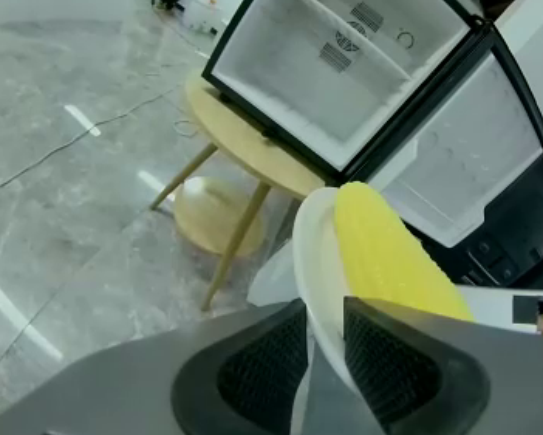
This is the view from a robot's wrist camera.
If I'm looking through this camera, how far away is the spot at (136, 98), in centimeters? 143.2 centimeters, roughly.
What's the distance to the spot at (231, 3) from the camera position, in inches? Depth: 110.6 inches.
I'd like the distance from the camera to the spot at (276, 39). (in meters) I'd estimate 0.565 meters.
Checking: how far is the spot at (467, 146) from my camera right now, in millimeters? It's roughly 381 millimeters from the lens.
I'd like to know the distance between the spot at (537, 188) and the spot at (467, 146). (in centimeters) approx 55.5 centimeters
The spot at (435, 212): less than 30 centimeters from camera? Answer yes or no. no
